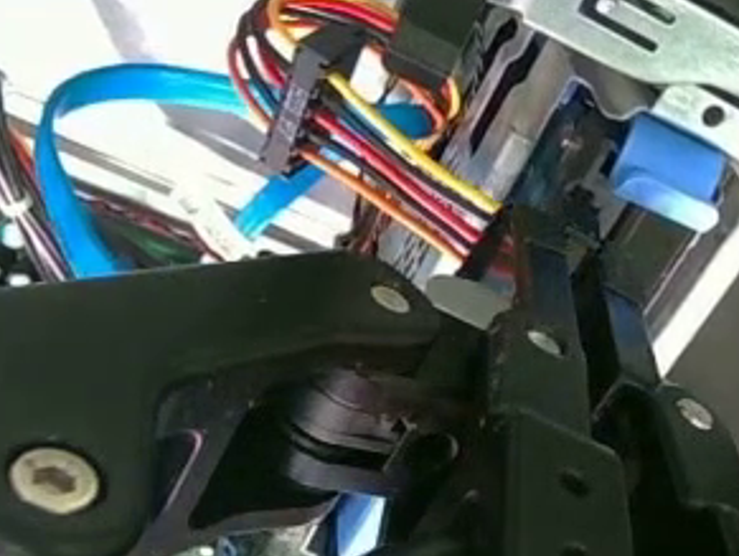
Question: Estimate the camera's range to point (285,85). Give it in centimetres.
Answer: approximately 16.2 centimetres

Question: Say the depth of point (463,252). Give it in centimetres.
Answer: approximately 16.0 centimetres

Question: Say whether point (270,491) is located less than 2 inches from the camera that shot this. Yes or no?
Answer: no

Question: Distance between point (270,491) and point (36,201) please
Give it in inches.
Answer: approximately 6.5 inches

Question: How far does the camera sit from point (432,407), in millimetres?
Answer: approximately 110 millimetres

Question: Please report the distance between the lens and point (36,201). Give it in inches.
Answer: approximately 9.9 inches

